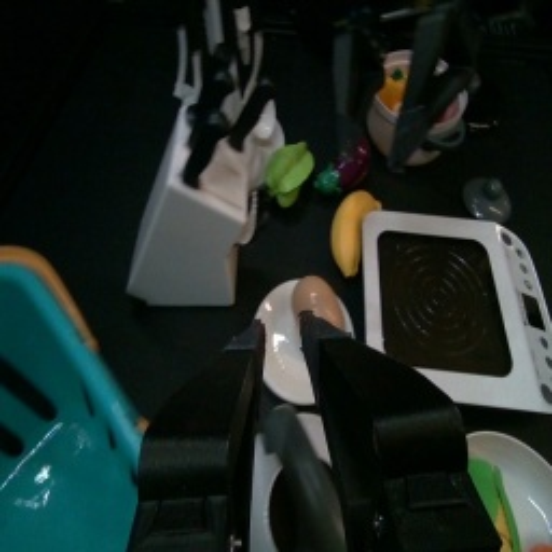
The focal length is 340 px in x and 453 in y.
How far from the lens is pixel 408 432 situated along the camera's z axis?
7.2 centimetres

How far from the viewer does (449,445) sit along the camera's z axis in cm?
7.1

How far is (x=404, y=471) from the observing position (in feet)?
0.234

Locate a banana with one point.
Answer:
(352,229)

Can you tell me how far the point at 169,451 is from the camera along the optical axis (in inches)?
2.78

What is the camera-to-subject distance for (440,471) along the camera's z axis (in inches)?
2.82

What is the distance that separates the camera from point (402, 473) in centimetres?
7.1

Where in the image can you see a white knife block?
(192, 216)
